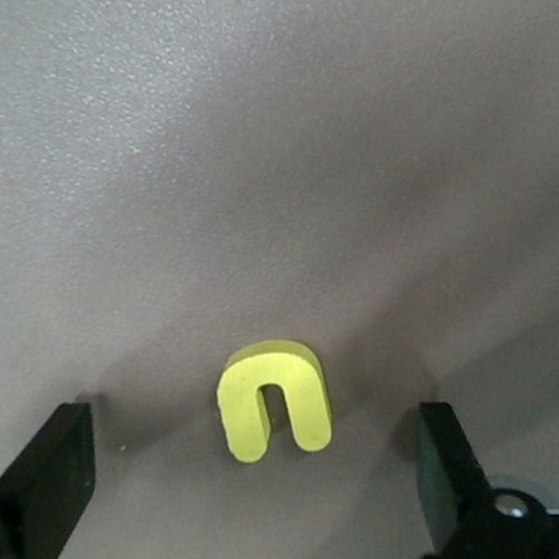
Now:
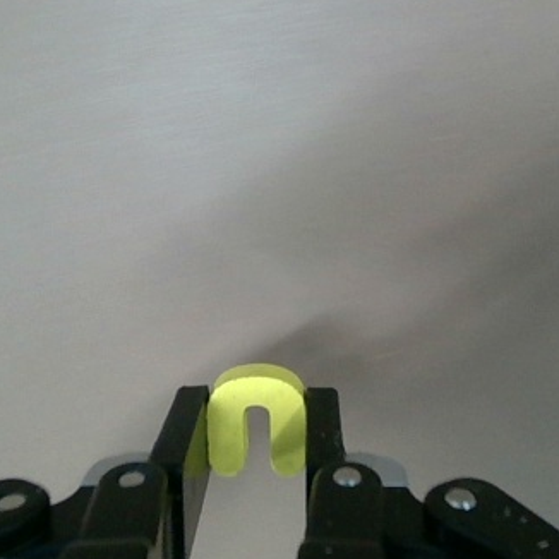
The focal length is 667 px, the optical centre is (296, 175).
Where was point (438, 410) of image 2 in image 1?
[199, 511]
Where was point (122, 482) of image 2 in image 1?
on the gripper
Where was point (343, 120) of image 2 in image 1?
out of view
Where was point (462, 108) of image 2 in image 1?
[141, 116]
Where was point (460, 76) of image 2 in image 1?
[129, 72]
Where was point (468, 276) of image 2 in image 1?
[199, 335]
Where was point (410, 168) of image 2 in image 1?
[91, 207]
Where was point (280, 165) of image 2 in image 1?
out of view
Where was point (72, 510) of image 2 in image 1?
on the gripper
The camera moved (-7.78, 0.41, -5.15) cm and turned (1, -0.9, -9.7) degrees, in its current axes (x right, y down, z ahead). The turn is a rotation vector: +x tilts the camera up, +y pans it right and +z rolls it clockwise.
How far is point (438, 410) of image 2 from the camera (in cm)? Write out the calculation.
Match in image 1: (199, 511)
Lens distortion: small
Without the rotation = (199, 511) rotated by (-1, 0.9, 9.7) degrees = (152, 504)
Parallax in x = 152 - 438 = -286 px
Pixels from centre = 152 - 296 = -144 px
Depth = (focal length * move right - pixels from centre * move ahead) / parallax = (667 * (-7.78) - (-144) * (-5.15)) / (-286) = (-5189.26 - 741.6) / (-286) = -5930.86 / (-286) = 20.7 cm
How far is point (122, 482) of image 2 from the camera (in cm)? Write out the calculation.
Match in image 1: it moves with the camera, so can't triangulate
Depth ≈ 11.6 cm
